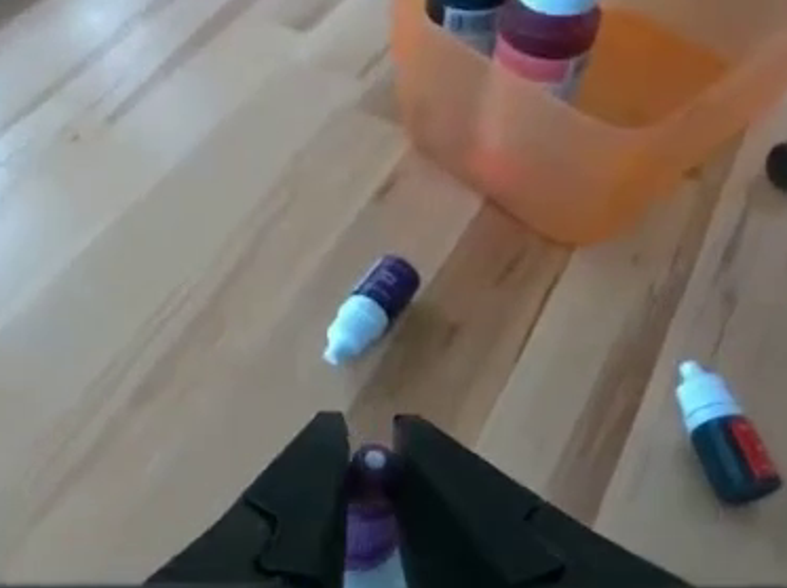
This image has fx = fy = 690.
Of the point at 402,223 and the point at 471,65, the point at 471,65 is higher.
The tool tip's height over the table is 0.117 m.
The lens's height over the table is 0.219 m.
